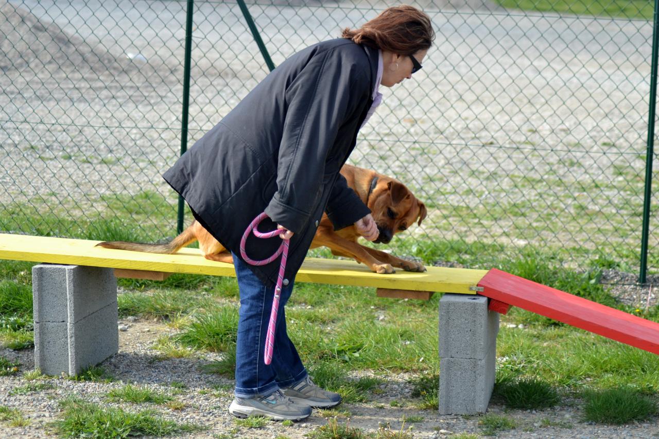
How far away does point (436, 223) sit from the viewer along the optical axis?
554 inches

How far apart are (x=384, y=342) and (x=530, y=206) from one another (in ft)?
21.7

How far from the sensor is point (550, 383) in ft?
26.2

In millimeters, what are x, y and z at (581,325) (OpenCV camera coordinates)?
(1170, 490, 6805)

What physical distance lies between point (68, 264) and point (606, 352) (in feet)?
10.3

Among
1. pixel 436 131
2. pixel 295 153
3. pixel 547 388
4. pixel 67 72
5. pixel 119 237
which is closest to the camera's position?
pixel 295 153

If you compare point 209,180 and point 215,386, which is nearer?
point 209,180

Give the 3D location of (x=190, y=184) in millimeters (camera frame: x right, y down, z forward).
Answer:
(-603, -152, 6371)

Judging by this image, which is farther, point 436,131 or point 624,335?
point 436,131

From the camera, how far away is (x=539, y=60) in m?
34.9

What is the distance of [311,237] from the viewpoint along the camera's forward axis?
6.51m

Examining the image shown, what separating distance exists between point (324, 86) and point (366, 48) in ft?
1.07

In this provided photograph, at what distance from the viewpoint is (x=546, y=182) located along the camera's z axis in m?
16.6

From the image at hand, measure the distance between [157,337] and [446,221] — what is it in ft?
18.4

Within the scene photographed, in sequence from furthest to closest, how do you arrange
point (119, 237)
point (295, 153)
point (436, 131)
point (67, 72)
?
point (67, 72) > point (436, 131) > point (119, 237) > point (295, 153)

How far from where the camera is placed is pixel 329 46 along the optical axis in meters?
5.98

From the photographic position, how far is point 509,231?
1382 cm

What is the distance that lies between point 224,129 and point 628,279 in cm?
537

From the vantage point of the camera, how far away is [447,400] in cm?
719

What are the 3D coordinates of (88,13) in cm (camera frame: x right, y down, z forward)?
(-580, -495, 3525)

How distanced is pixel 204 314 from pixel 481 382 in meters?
2.64

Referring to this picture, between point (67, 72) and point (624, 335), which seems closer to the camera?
point (624, 335)

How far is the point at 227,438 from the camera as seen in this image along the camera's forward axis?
256 inches
